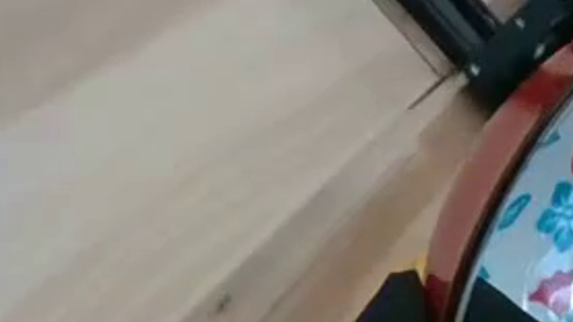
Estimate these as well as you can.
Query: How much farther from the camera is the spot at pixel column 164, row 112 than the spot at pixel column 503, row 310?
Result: 18.5 cm
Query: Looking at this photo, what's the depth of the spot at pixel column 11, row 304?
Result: 21.4 cm
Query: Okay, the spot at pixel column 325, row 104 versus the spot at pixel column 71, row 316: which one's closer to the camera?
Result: the spot at pixel column 71, row 316
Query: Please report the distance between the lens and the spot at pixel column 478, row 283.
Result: 9.4 cm
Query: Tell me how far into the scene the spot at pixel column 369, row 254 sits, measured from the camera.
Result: 47.0 cm
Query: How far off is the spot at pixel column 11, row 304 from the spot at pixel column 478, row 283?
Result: 16.5 cm
